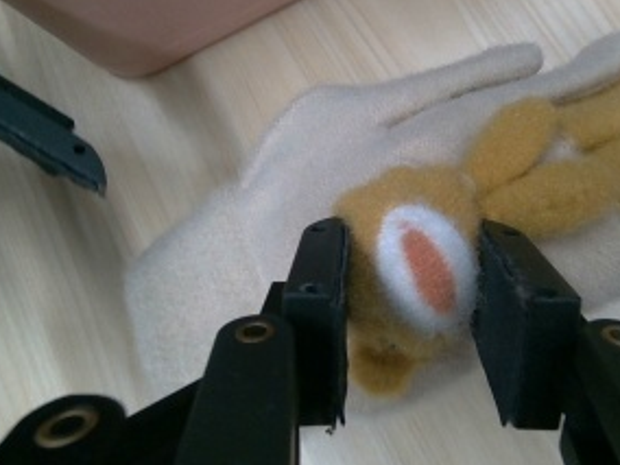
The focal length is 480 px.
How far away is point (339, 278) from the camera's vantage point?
0.074m

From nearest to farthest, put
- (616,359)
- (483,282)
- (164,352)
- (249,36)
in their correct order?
(616,359)
(483,282)
(164,352)
(249,36)

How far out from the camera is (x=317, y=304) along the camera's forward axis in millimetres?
69

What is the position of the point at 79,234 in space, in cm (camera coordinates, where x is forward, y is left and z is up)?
(22.0, 10.0, -0.1)

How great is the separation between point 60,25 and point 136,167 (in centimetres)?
6.4

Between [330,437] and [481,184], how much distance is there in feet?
0.436

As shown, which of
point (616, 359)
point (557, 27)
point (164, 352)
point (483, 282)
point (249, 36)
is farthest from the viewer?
point (249, 36)

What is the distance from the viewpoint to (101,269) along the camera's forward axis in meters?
0.216

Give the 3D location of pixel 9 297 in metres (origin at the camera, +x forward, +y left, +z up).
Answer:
(0.221, 0.129, -0.028)

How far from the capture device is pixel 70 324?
214mm

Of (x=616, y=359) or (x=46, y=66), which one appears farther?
(x=46, y=66)

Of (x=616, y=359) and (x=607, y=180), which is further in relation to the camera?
(x=607, y=180)

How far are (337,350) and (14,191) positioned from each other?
0.214 metres

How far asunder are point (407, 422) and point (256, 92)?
154mm

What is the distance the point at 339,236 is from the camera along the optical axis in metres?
0.086

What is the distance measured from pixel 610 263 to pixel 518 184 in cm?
2.5

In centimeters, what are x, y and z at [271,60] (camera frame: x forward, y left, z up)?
(21.9, 1.7, 7.9)

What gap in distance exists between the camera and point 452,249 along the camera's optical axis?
0.079 m

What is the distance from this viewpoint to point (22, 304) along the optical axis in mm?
219

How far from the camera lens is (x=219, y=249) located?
0.145 m

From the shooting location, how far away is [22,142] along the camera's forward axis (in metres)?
0.144

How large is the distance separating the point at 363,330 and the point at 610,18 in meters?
0.196
